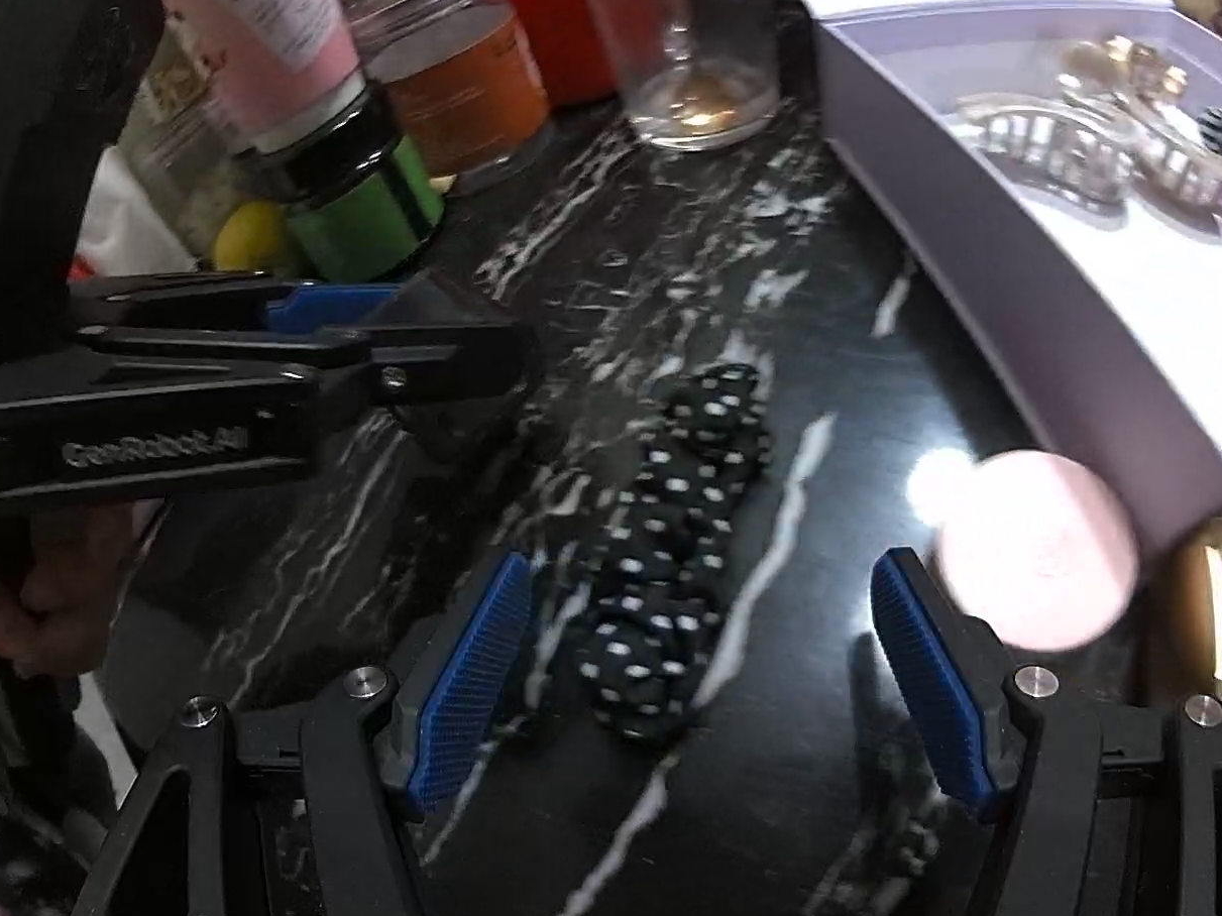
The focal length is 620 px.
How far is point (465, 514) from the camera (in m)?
0.179
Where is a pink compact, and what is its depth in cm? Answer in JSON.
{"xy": [1035, 549], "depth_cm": 12.1}
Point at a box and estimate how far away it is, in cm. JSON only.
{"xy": [1068, 305], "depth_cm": 13.0}
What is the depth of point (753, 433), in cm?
16.1
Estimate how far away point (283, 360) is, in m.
0.101
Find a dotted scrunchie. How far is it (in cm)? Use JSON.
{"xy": [673, 537], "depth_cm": 13.8}
